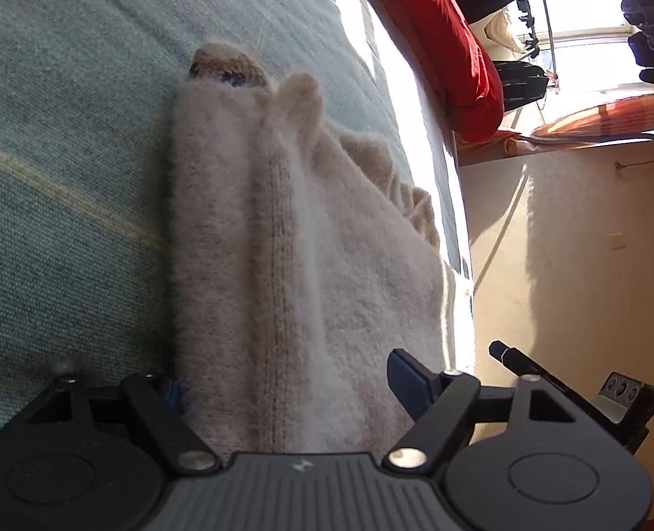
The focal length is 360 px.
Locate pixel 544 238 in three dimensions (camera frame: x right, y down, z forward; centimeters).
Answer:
(119.9, -15.2, 172.4)

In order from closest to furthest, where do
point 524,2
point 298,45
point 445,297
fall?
point 298,45 < point 445,297 < point 524,2

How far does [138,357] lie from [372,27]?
0.563 metres

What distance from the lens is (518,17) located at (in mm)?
1841

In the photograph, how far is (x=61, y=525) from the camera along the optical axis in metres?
0.033

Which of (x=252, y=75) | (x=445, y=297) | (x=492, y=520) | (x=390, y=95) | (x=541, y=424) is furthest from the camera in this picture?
(x=390, y=95)

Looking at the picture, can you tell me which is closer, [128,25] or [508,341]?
[128,25]

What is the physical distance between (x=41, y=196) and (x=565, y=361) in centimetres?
197.2

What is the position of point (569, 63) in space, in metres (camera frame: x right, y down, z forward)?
(1.920, -1.559, 1.994)

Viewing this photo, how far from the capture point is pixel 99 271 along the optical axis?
9.8 centimetres

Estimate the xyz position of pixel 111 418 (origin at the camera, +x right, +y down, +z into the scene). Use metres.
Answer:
(-0.057, 0.041, 0.077)

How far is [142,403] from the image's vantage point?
0.073 metres

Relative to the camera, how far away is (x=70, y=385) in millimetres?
76

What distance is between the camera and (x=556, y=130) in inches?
69.38

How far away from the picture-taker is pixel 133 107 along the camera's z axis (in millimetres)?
116

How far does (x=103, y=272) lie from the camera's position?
0.327 feet

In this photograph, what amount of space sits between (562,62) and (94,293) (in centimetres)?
316.4

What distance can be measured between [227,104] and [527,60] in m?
2.869

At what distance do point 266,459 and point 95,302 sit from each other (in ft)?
0.244

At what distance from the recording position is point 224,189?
0.385 ft

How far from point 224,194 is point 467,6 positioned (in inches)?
92.56

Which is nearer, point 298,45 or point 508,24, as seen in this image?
point 298,45

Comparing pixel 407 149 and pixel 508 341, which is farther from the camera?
pixel 508 341
